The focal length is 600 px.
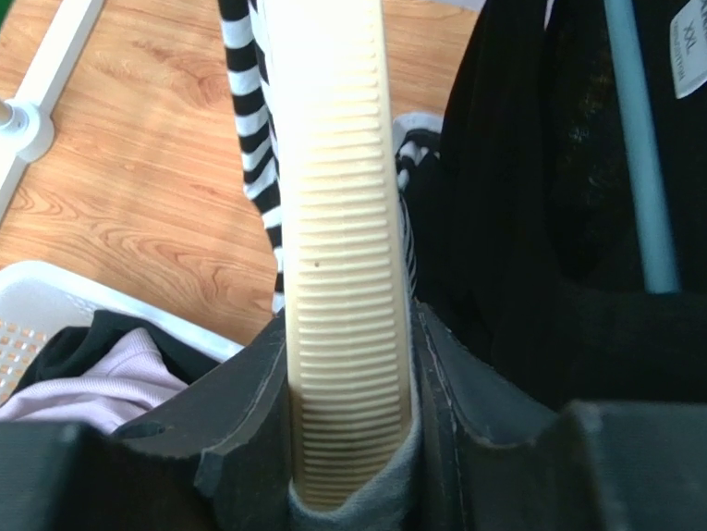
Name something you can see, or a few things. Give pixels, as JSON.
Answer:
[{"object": "striped cloth", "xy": [258, 180]}, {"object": "blue hanger", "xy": [634, 124]}]

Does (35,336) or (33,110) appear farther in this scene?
(33,110)

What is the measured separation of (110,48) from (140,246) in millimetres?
222

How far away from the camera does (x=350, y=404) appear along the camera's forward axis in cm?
9.9

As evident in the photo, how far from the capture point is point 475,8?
592mm

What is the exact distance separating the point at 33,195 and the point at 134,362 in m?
0.267

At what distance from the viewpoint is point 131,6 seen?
620 mm

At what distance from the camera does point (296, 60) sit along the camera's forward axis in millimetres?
100

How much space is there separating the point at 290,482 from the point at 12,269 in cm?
41.1

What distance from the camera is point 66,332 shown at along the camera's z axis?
17.51 inches

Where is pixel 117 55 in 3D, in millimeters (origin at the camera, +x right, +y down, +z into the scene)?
(-242, -215, 604)

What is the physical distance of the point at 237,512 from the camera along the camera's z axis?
0.213 feet

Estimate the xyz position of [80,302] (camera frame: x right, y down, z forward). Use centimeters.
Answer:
(-20.4, 2.8, 44.6)

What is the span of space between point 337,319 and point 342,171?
0.025 meters

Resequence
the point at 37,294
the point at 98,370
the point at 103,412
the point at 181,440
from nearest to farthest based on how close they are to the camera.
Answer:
the point at 181,440 → the point at 103,412 → the point at 98,370 → the point at 37,294

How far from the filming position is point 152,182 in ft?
1.849

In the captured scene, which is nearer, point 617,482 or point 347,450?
point 617,482

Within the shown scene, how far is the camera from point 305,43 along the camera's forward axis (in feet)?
0.329
